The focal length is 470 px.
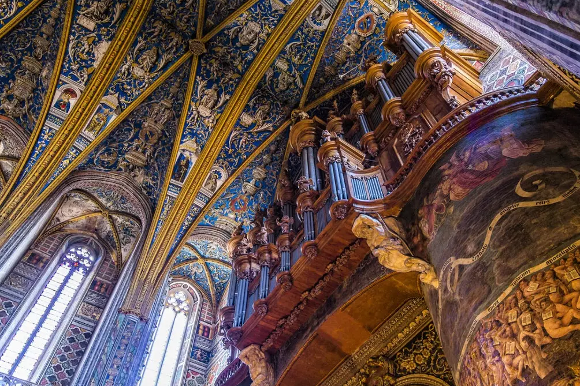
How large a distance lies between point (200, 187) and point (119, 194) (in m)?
2.12

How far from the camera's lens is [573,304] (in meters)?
3.11

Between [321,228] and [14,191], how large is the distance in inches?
278

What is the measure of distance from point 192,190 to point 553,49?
33.3ft

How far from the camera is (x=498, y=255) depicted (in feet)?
12.7

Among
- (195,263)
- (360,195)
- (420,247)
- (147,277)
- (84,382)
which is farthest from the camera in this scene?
(195,263)

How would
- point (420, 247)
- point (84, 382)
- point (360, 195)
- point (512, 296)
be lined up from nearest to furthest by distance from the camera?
point (512, 296) → point (420, 247) → point (360, 195) → point (84, 382)

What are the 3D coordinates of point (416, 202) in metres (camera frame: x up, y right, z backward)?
(-0.12, 1.54, -5.64)

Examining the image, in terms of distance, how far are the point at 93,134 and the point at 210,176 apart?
286cm

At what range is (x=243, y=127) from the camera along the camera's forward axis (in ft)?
41.2

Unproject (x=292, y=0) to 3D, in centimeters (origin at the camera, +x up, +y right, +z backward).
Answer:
(449, 8, -1144)

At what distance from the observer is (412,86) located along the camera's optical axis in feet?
26.0

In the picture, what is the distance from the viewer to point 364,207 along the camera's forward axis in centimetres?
608

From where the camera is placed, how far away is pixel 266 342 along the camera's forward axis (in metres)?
7.62

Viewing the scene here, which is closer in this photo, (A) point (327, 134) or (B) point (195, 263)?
(A) point (327, 134)

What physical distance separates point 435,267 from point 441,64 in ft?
12.8

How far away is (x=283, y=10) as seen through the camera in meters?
11.6

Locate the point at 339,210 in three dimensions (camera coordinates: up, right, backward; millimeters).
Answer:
(-237, 668, -6186)

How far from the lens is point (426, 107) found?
24.8 feet

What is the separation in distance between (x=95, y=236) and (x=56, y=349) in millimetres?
3825

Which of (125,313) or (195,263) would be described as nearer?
(125,313)

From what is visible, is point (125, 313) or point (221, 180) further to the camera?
point (221, 180)

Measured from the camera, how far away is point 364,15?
11.9 metres
